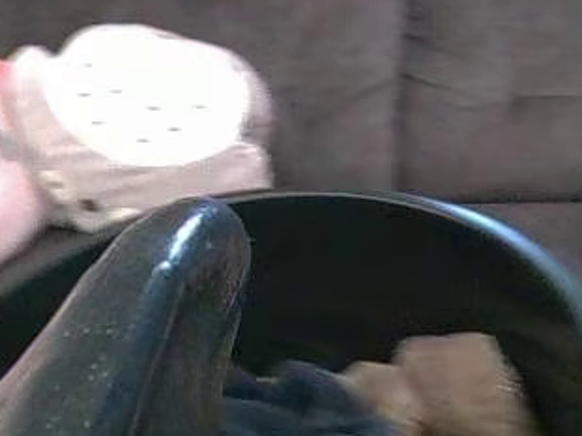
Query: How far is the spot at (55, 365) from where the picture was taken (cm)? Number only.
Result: 6.5
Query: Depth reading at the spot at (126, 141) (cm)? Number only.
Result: 88.1
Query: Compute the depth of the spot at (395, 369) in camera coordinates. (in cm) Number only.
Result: 40.9
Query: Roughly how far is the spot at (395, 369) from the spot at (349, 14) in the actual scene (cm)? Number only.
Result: 69.8
